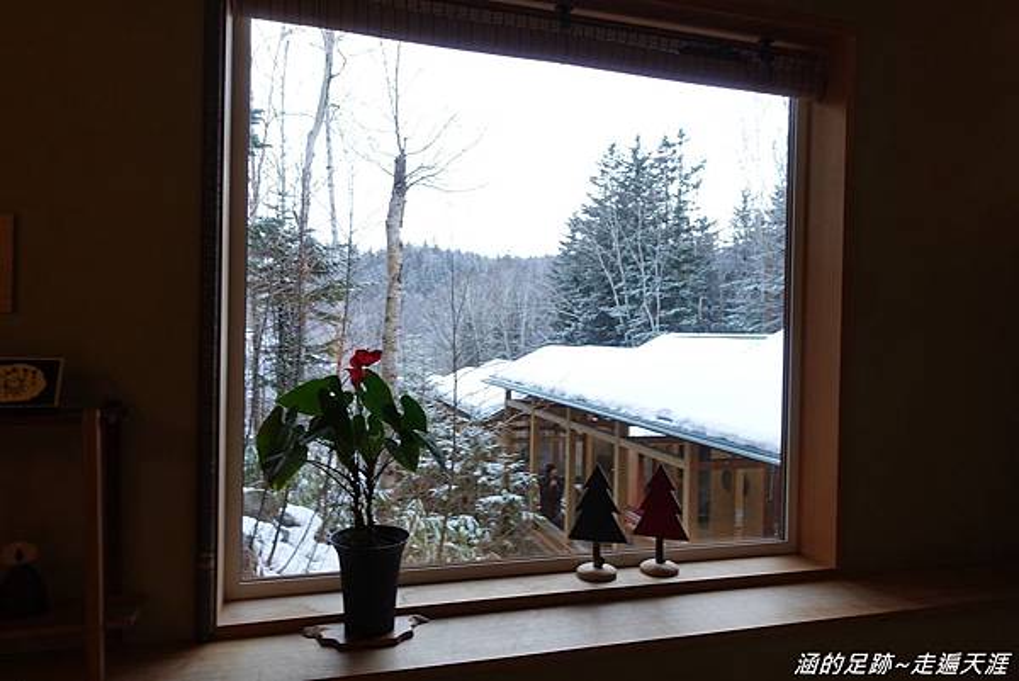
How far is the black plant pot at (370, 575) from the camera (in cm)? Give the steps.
Edge pixels: (369, 525), (369, 639)
Actual span ~ 22.2 cm
Span in the image = 639 - 525 = 114 px
Focal length ~ 720 px
Distance from the camera = focal length * actual span / span in the image = 720 * 22.2 / 114 = 140.2 cm
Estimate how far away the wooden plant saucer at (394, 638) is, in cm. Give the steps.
Edge pixels: (303, 636), (429, 621)
Actual span ~ 24.8 cm
Span in the image = sqrt((429 - 303)**2 + (636 - 621)**2) = 127 px
Distance from the camera = focal length * actual span / span in the image = 720 * 24.8 / 127 = 140.6 cm
